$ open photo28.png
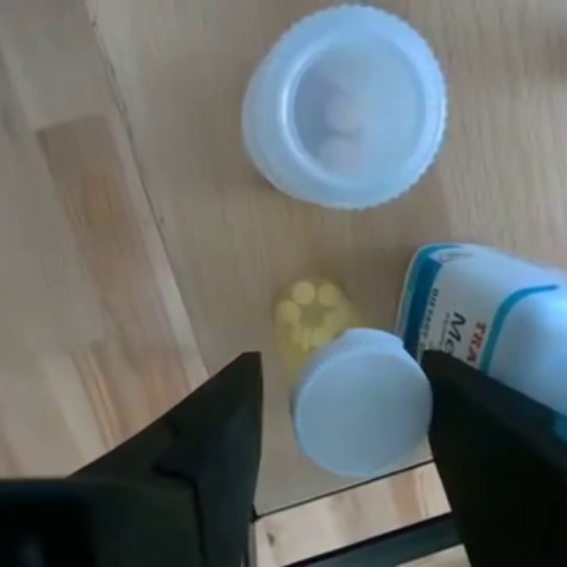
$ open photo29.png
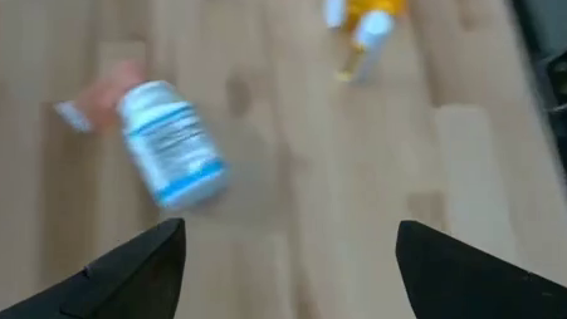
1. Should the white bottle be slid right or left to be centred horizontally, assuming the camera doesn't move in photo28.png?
left
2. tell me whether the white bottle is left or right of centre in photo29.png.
left
